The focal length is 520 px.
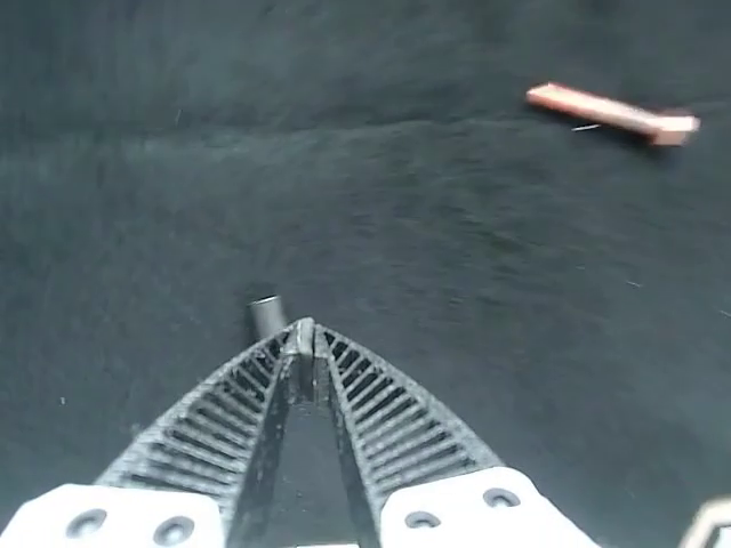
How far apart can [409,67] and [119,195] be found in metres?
0.152

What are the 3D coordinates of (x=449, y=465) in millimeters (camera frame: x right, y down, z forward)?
(15, 32, 85)

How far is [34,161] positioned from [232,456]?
0.718ft

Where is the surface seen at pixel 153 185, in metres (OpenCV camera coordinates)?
(-0.095, -0.038, 0.246)

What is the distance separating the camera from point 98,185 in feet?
0.802

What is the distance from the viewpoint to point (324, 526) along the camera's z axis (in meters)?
0.236

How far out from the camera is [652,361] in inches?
9.79

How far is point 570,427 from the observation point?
0.803 feet

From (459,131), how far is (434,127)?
0.041ft

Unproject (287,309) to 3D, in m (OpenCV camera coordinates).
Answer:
(-0.032, 0.021, 0.243)

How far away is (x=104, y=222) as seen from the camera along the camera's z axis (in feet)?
0.798

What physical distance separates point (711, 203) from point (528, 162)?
0.305ft

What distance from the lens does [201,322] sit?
0.791 feet

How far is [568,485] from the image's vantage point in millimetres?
243

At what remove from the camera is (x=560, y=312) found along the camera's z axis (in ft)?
0.815

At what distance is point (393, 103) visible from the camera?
0.254 metres

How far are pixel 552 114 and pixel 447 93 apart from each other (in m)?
0.053

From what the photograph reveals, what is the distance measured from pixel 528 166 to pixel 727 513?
0.627ft
